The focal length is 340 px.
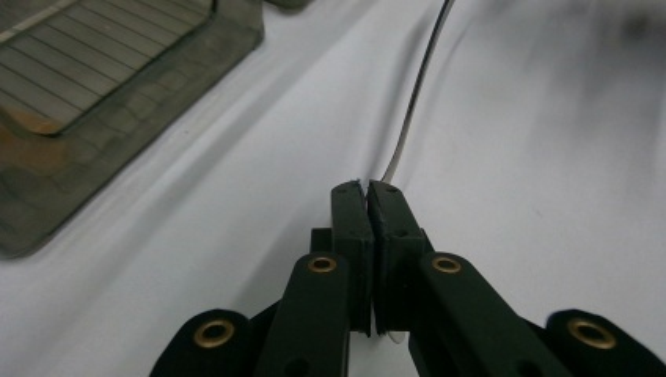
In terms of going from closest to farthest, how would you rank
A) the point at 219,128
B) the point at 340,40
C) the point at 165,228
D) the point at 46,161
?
1. the point at 46,161
2. the point at 165,228
3. the point at 219,128
4. the point at 340,40

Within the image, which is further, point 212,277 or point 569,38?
point 569,38

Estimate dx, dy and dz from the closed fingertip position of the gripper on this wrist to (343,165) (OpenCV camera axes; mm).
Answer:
(-6, -16, 33)

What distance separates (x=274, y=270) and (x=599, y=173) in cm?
14.9

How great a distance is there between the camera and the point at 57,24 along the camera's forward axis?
0.18 metres

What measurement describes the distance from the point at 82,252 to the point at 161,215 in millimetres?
28

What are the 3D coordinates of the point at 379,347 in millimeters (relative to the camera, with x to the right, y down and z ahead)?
(16, 52, 110)

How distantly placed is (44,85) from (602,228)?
25.3 cm

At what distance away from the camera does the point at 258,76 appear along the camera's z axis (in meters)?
0.17

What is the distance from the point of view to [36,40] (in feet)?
0.56

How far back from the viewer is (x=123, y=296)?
114mm

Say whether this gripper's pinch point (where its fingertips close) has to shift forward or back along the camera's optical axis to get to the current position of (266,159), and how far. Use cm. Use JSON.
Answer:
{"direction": "forward", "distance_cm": 3.2}

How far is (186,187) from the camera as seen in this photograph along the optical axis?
0.14 meters

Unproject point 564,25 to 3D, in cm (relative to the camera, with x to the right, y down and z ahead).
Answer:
(14.3, -9.9, 20.7)

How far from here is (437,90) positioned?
0.17 meters

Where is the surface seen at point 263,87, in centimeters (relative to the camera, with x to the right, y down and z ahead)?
(-3.3, -4.9, 16.5)

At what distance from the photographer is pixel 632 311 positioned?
122 millimetres

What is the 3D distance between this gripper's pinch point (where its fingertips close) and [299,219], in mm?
31

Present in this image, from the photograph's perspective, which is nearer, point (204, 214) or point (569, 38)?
point (204, 214)

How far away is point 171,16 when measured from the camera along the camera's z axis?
0.608 ft

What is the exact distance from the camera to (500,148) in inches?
6.14

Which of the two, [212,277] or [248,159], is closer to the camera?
[212,277]

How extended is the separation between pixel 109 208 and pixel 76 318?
0.04m

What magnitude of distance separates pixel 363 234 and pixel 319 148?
0.08 m

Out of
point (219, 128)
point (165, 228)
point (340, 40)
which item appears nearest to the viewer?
point (165, 228)

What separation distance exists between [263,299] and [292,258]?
0.057 ft

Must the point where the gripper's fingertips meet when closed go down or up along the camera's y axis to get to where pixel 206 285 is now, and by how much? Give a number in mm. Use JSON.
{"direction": "down", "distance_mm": 27}
